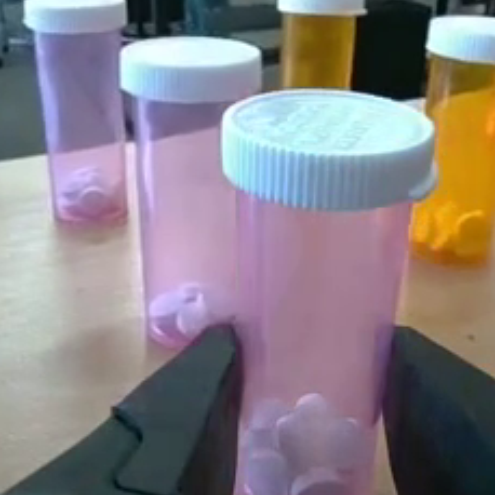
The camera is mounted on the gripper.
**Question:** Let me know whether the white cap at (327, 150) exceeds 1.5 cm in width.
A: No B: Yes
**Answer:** B

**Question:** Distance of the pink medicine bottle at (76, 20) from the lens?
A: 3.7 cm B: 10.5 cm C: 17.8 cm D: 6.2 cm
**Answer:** C

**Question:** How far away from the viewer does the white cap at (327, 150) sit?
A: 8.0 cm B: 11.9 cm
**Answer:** A

